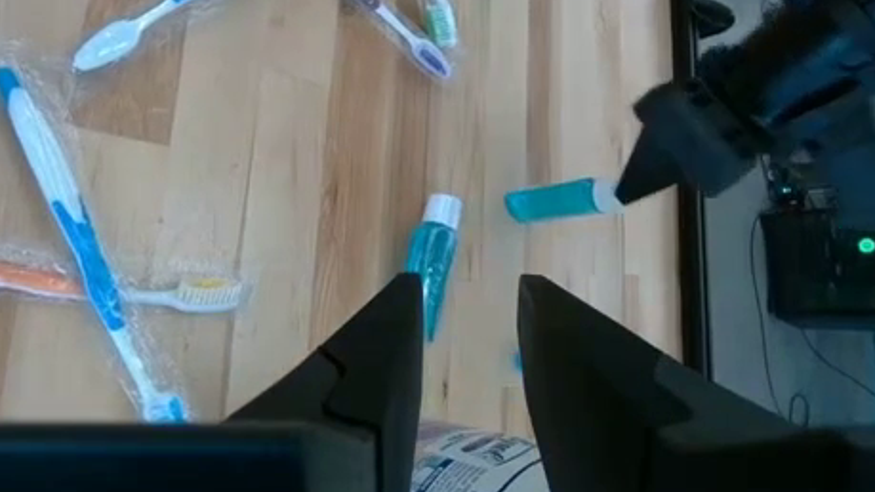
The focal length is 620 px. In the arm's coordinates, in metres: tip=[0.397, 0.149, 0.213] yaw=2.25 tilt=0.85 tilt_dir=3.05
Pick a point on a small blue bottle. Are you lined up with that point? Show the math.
Small blue bottle: at (435, 239)
Spot straight below the gripper: (132, 315)
Offset right in the picture ≈ 0.170 m
Offset up in the picture ≈ 0.049 m
Picture right, in the arm's axes = (cos(yaw), sin(yaw)) = (cos(2.25), sin(2.25)) = (-0.628, 0.778)
Picture up, in the arm's axes = (-sin(yaw), cos(yaw)) = (-0.778, -0.628)
Move = offset right · picture right + offset up · picture up = 0.170 · (-0.628, 0.778) + 0.049 · (-0.778, -0.628) = (-0.145, 0.101) m
Goal = tip + move = (0.397, 0.149) + (-0.145, 0.101) = (0.252, 0.250) m
Length of the move = √((-0.145)² + 0.101²) = 0.177 m
Lined up (within 0.02 m)? 0.177 ≥ 0.02, so no
